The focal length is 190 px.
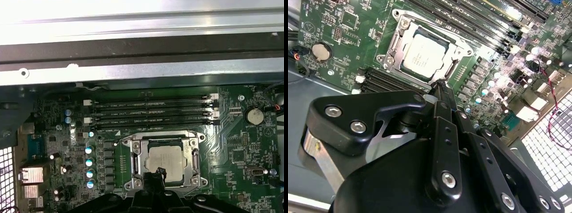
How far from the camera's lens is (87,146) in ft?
0.760

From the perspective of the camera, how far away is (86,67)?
88 millimetres

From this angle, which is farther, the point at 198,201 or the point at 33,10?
the point at 33,10

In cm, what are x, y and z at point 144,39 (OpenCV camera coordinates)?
(0.1, -3.1, 8.7)

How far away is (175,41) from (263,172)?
22.0 centimetres

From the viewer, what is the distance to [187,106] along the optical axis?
0.238 metres

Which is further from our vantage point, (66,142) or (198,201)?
(66,142)

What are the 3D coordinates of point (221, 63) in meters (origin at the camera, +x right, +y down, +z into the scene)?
(0.037, -0.020, 0.088)

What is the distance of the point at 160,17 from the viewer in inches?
10.37

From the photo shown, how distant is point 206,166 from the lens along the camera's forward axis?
9.45 inches

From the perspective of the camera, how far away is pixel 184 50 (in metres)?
0.087

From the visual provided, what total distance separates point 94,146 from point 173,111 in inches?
4.21

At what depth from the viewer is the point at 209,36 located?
0.287 feet

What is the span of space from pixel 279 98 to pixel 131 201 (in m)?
0.252

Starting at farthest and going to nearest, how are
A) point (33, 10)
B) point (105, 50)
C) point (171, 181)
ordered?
1. point (33, 10)
2. point (171, 181)
3. point (105, 50)

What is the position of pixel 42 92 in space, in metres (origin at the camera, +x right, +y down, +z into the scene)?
(-0.102, -0.014, 0.195)

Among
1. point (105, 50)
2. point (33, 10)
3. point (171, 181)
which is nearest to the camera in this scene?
point (105, 50)

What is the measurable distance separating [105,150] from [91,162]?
0.021 metres

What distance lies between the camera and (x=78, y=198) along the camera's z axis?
0.780 feet

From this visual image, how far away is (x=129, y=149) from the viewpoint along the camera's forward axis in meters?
0.239

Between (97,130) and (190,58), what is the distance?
177mm

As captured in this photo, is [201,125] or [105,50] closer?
[105,50]

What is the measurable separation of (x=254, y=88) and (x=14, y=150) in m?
0.290
